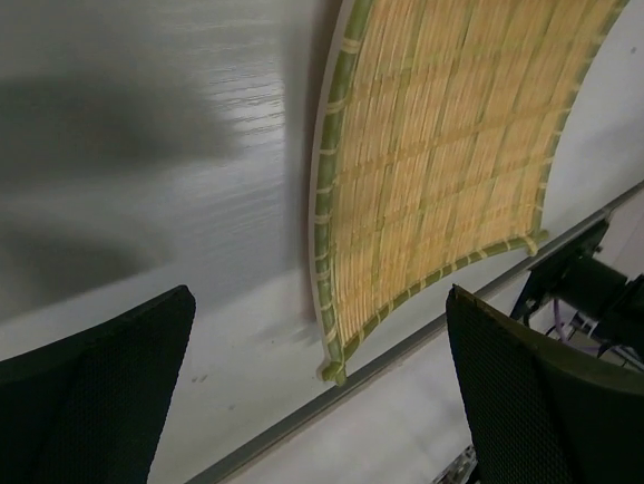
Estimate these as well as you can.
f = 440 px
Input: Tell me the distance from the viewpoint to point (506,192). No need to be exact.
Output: 30 centimetres
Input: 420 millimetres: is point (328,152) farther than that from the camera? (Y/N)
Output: N
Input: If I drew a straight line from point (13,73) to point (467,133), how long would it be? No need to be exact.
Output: 20 centimetres
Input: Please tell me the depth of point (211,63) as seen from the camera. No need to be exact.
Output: 13 centimetres
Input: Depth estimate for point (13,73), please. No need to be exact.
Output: 10 centimetres
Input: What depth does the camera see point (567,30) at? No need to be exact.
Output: 24 centimetres
